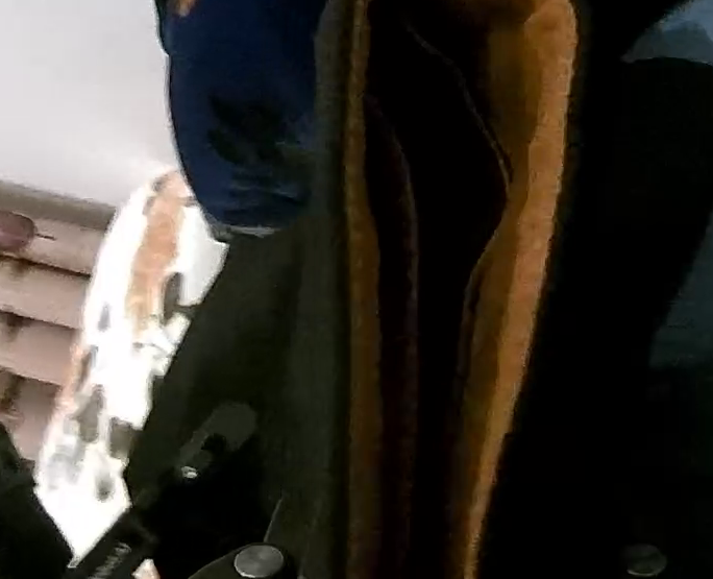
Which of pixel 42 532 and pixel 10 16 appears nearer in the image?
pixel 42 532

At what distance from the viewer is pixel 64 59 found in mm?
570

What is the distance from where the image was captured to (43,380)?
2.995 ft

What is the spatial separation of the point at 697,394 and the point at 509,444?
0.04 meters

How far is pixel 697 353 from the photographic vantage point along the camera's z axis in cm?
10.0

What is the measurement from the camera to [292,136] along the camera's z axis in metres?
0.23

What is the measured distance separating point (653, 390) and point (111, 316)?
0.70 m

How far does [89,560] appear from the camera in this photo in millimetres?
202

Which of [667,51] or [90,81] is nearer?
[667,51]

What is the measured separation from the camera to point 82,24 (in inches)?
19.93

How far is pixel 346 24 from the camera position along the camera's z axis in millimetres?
80

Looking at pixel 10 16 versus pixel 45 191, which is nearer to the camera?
pixel 10 16

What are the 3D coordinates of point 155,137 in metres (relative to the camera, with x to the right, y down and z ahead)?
(-0.241, -0.177, 0.719)

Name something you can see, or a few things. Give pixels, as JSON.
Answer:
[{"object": "pants", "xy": [447, 213]}]

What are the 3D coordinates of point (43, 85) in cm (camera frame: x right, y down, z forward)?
(-35.5, -22.0, 62.7)

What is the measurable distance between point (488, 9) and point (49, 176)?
3.138 ft

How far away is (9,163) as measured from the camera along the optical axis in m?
0.86
